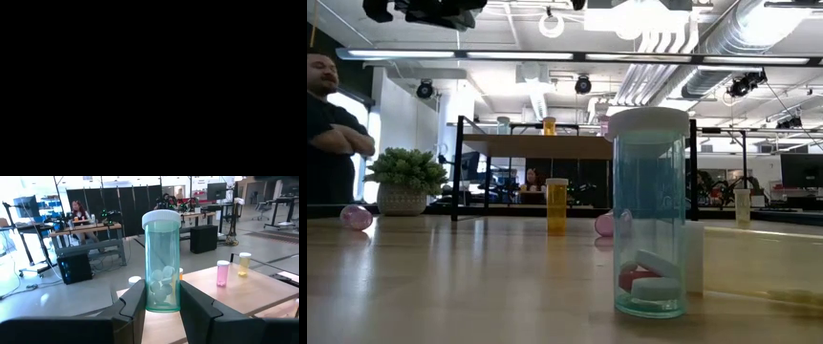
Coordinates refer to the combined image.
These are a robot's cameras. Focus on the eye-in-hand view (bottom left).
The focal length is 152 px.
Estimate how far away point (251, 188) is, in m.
5.15
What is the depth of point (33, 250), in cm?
391.6
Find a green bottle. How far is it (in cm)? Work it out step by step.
Location: (162, 264)
Edge pixels: (161, 209), (161, 312)
Apparent size = 312 - 209 = 103 px
Physical size ≈ 6.6 cm
Depth = focal length × physical size / apparent size = 152 × 6.6 / 103 = 9.7 cm
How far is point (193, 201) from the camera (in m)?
3.86
